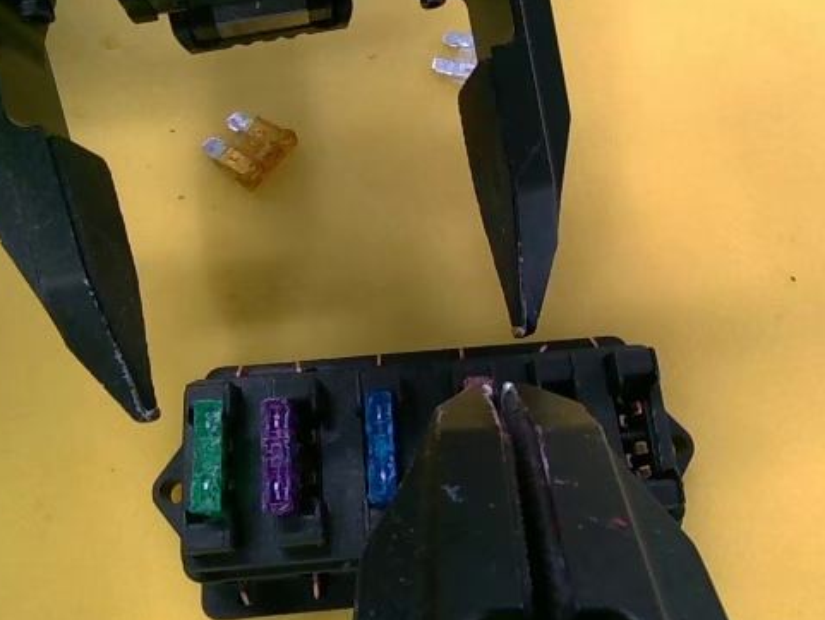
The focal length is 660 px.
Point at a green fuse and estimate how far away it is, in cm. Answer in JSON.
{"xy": [206, 490], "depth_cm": 11.9}
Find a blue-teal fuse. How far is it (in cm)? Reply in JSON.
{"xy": [378, 402], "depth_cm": 12.8}
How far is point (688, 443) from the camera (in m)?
0.140
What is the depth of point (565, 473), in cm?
7.0
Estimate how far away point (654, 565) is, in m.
0.062
